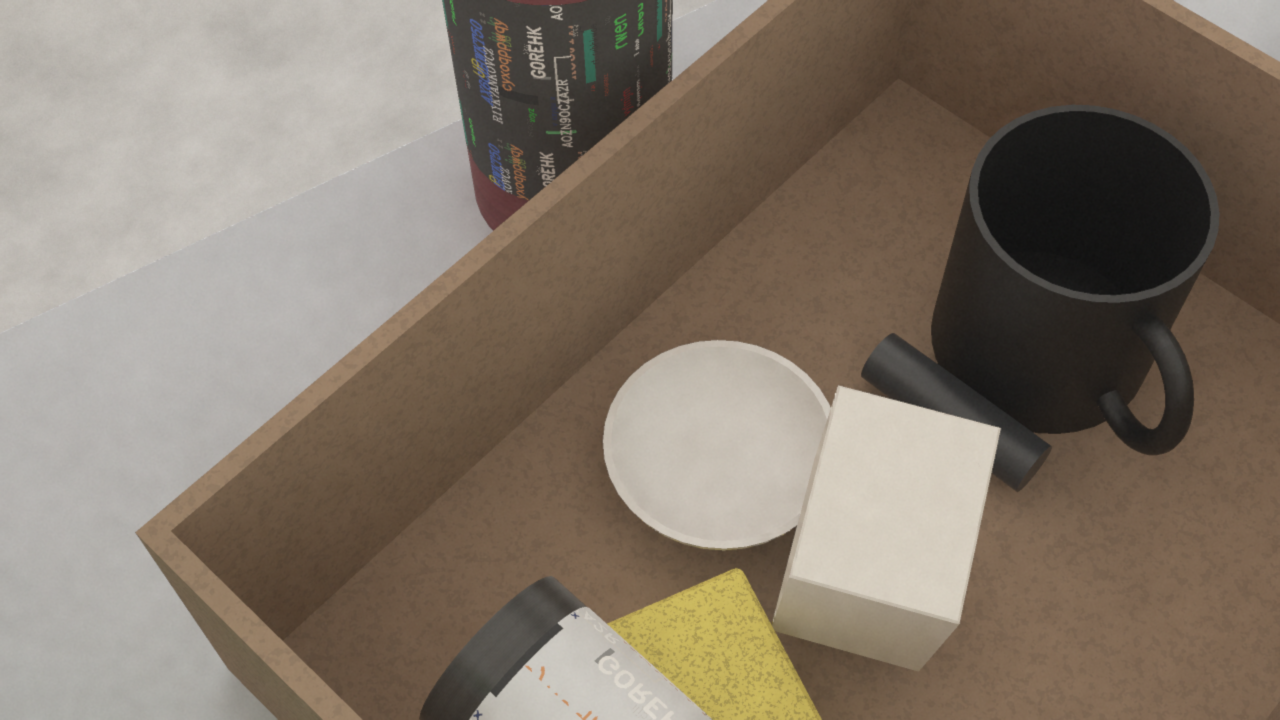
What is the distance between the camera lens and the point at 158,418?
0.64 m

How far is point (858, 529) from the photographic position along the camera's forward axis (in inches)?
19.60

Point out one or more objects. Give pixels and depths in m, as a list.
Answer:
- cylinder [954, 397]: 0.608 m
- bowl [715, 443]: 0.620 m

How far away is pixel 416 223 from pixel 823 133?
0.18m

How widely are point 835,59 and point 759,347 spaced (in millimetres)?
130

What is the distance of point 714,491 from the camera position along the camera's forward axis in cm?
60.9

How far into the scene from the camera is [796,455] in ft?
2.01

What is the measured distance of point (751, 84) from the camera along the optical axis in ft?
1.98

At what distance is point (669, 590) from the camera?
1.942ft

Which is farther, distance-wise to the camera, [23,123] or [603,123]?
[23,123]

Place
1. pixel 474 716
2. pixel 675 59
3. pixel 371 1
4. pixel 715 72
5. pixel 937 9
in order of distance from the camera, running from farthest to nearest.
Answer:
pixel 371 1
pixel 675 59
pixel 937 9
pixel 715 72
pixel 474 716

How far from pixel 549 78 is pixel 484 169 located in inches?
3.20

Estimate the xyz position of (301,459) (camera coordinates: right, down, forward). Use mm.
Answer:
(-111, 33, 513)

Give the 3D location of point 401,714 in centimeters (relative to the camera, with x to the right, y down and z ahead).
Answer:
(-8.7, 12.9, 56.8)

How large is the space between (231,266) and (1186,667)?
41.9 cm

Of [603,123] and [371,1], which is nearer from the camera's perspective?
[603,123]

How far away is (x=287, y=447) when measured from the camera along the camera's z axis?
502mm

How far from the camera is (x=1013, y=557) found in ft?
1.96
